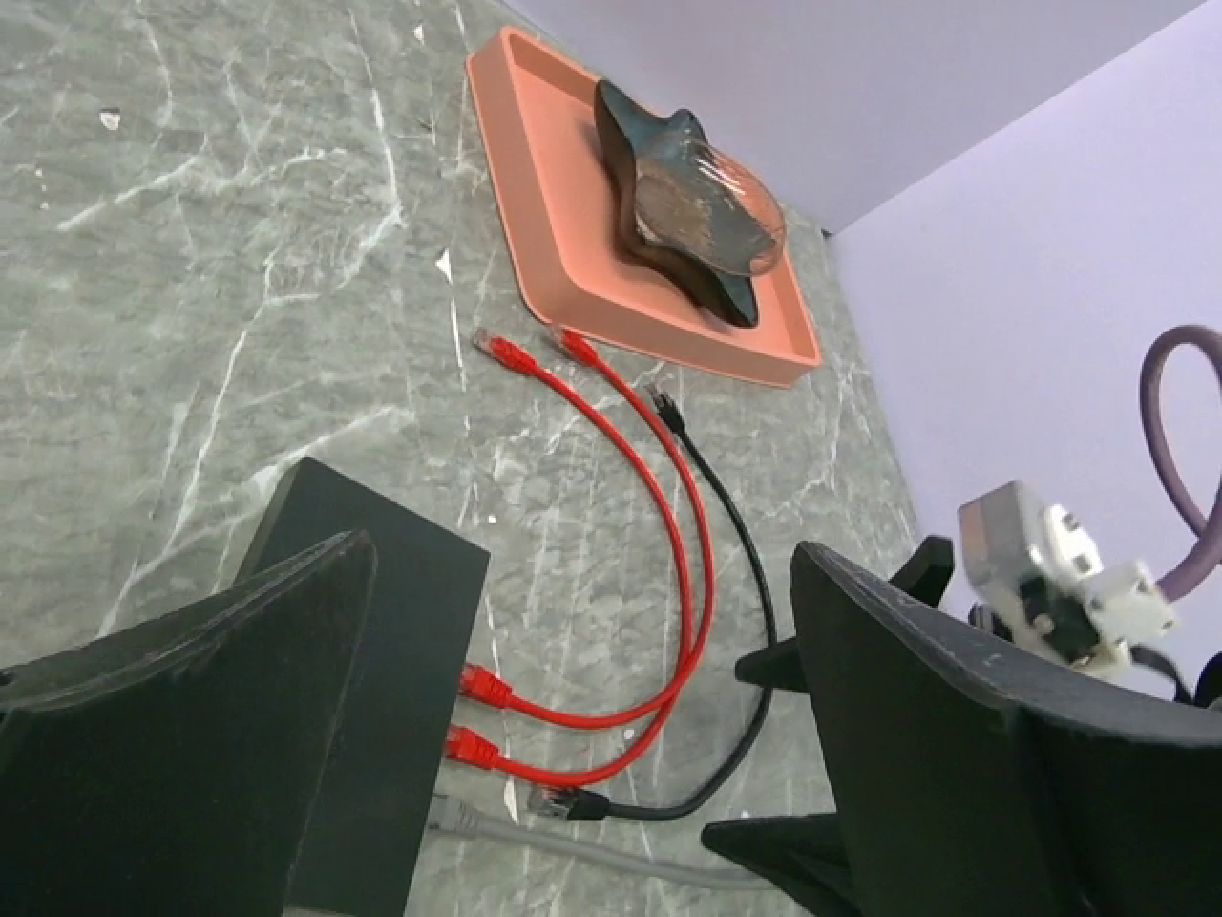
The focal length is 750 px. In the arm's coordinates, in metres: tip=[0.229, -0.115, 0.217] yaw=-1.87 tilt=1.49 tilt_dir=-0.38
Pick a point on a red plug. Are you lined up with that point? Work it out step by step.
Red plug: pixel (482, 686)
Spot straight below the gripper: (208, 725)
Offset right in the picture ~ 0.107 m
Offset up in the picture ~ 0.034 m
Picture right, in the arm's axes = (cos(yaw), sin(yaw)) = (cos(-1.87), sin(-1.87)) = (-0.295, -0.956)
Picture up, in the arm's axes = (-sin(yaw), cos(yaw)) = (0.956, -0.295)
Move = offset right * picture right + offset up * picture up = 0.107 * (-0.295, -0.956) + 0.034 * (0.956, -0.295) = (0.001, -0.112) m
New position = tip + move = (0.229, -0.115) + (0.001, -0.112) = (0.230, -0.227) m
Distance to move = sqrt(0.001**2 + (-0.112)**2) = 0.112 m
Lined up (within 0.02 m)? 0.112 >= 0.02, so no
